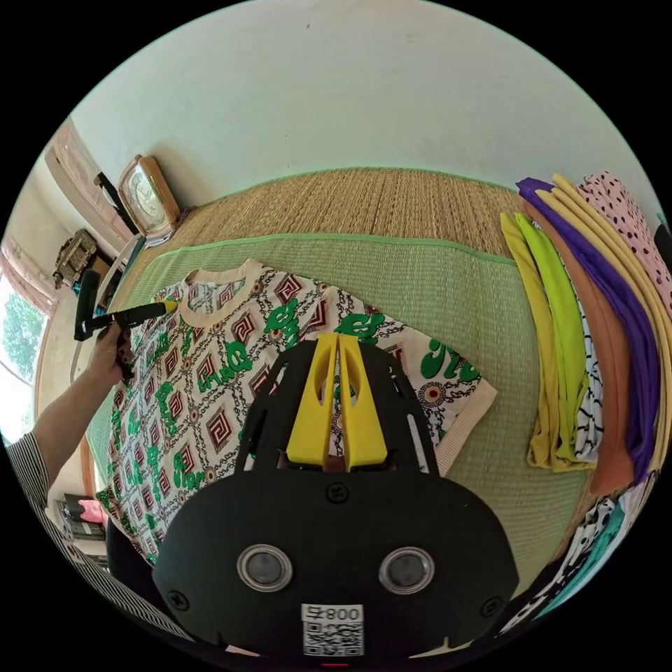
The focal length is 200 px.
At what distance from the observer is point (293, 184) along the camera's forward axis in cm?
38.4

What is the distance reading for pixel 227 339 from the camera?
0.823 ft

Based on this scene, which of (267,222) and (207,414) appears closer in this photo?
(207,414)

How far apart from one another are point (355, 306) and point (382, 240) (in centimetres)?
11.7

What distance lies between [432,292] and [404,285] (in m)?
0.04

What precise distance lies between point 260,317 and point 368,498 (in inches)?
9.86

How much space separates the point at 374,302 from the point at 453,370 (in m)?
0.12

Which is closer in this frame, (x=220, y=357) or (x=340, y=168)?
(x=220, y=357)

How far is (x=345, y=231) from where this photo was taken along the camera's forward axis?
282 millimetres

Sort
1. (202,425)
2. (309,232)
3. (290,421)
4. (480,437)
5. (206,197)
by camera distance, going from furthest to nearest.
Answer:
(206,197), (309,232), (202,425), (480,437), (290,421)

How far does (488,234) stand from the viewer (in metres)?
0.23

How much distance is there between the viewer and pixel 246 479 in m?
0.04

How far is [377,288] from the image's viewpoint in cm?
23.2

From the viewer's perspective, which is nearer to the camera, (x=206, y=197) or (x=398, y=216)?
(x=398, y=216)

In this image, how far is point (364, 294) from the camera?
0.23 m

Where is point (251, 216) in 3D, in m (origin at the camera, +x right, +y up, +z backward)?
(-0.198, 0.287, -0.373)

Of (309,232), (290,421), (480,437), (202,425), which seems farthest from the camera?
(309,232)

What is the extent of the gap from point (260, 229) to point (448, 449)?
0.46 m

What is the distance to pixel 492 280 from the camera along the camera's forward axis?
0.658 feet

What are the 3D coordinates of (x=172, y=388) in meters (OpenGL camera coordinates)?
(-0.269, -0.076, -0.247)

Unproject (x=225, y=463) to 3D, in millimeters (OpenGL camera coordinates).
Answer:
(-136, -147, -188)

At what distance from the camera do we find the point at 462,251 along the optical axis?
219 mm

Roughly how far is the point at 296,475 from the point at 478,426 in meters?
0.18
